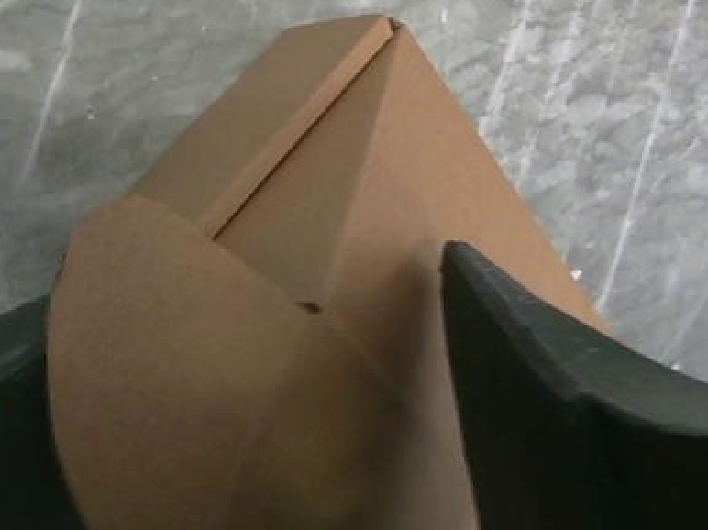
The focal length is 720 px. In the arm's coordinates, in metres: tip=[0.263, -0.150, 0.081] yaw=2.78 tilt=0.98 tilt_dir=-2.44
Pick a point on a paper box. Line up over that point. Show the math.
Paper box: pixel (250, 387)
Spot straight below the gripper: (302, 253)
Gap right in the picture ≈ -0.036 m
Gap up in the picture ≈ -0.007 m
Picture right, in the arm's axes = (cos(yaw), sin(yaw)) = (cos(2.78), sin(2.78)) = (-0.935, 0.354)
Picture up, in the arm's axes = (-sin(yaw), cos(yaw)) = (-0.354, -0.935)
Move = gap right · picture right + gap up · picture up = -0.036 · (-0.935, 0.354) + (-0.007) · (-0.354, -0.935) = (0.036, -0.006) m
Goal = tip + move = (0.263, -0.150) + (0.036, -0.006) = (0.299, -0.156) m
Length of the move = √(0.036² + (-0.006)²) = 0.036 m
Already lined up (within 0.02 m)? 0.036 ≥ 0.02, so no
